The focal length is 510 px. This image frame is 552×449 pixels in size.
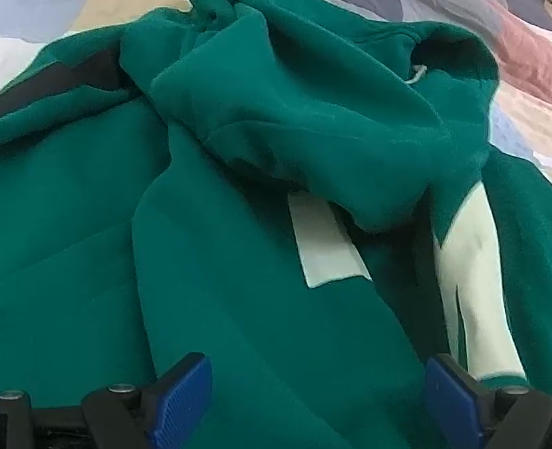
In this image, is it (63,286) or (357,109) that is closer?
(63,286)

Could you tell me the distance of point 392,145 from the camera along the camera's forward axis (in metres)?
0.257

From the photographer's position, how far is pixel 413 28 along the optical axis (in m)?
0.446

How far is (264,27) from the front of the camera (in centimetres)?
32.6

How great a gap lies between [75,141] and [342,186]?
16.6 cm

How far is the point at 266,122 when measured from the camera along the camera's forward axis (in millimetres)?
241

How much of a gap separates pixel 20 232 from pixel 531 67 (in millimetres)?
761

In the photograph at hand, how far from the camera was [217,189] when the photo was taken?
0.261 metres

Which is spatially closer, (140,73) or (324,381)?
(324,381)

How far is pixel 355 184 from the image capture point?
0.817 feet

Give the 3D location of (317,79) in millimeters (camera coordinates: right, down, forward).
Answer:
(25, -94, 319)

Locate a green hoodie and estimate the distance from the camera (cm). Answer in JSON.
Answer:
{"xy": [251, 198], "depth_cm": 27.7}

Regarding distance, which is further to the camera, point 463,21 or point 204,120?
point 463,21

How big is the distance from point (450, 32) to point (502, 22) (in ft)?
1.109

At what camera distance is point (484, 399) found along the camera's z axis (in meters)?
0.099

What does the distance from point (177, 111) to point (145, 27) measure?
122 mm

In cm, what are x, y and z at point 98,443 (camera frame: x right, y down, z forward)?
(-3.2, 3.7, 7.9)

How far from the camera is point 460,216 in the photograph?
251mm
